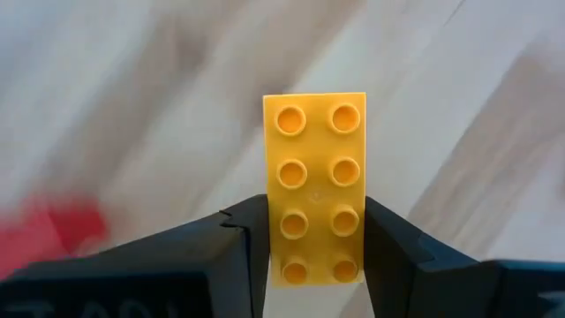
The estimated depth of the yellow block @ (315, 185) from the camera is 9.6 centimeters.
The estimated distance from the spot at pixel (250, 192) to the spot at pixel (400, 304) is 10.5 centimeters.
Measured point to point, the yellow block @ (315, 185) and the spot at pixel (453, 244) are 11.4 centimeters apart.
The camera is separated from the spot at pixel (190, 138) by 15.6 centimeters.
